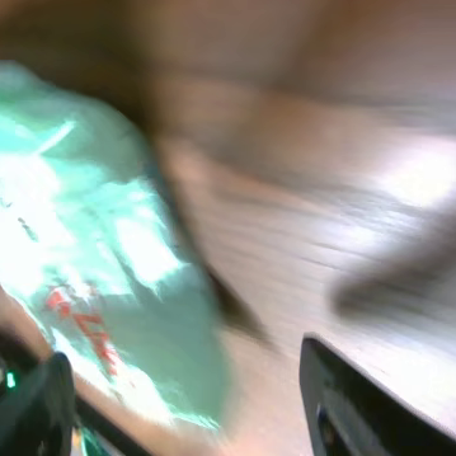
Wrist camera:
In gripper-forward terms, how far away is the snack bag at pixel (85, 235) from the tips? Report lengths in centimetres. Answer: Around 3.3 centimetres to go.
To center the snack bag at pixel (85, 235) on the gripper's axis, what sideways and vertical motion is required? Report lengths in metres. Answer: In the gripper frame, pointing the fingers straight at the snack bag at pixel (85, 235) calls for a shift of 0.025 metres left and 0.020 metres up.
